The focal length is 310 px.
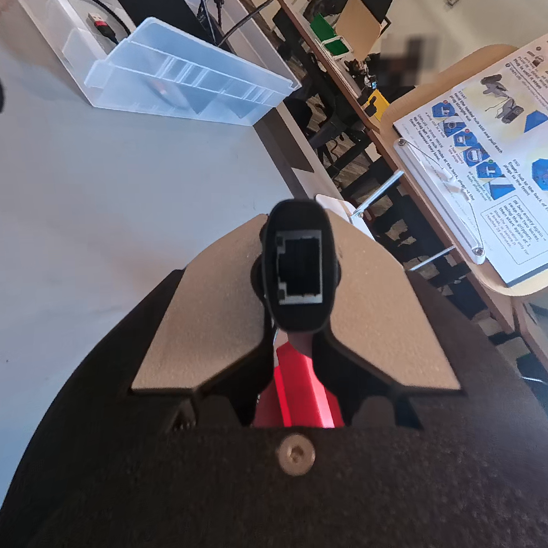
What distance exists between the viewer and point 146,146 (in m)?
0.30

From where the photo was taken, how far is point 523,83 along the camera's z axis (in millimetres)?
390

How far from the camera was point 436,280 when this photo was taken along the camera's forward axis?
4.216 feet

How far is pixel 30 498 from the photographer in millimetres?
56

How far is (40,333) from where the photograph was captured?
7.01 inches

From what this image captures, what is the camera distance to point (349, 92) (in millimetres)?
1608

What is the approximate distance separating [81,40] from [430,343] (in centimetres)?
31.6

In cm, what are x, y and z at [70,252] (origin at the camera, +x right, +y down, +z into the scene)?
(-12.7, -1.7, 20.7)

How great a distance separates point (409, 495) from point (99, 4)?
1.682 feet

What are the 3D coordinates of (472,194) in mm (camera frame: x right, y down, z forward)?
(284, -116, 406)

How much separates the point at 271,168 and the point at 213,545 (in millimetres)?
461

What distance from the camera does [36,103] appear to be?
0.24 metres

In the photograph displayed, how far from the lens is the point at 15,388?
163 mm

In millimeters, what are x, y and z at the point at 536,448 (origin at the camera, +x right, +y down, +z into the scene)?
(46, 30, 55)

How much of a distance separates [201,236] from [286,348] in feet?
0.43

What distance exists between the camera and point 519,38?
3.17m

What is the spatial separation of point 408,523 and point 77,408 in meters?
0.06
